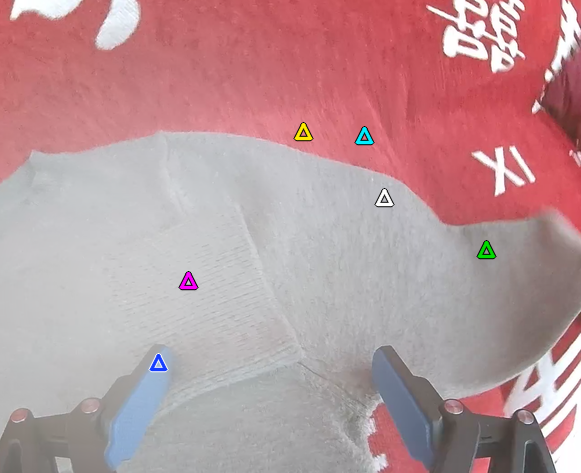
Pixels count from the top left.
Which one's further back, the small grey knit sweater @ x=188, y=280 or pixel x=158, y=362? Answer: The small grey knit sweater @ x=188, y=280.
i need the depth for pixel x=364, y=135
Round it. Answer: 19 centimeters.
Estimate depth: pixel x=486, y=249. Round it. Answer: 17 centimeters.
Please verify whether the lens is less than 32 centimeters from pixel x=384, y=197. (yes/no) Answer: Yes.
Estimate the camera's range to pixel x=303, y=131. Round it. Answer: 19 centimeters.
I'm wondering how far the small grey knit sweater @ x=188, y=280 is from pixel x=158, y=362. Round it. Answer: 5 centimeters.
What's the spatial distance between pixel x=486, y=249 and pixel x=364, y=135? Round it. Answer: 12 centimeters.
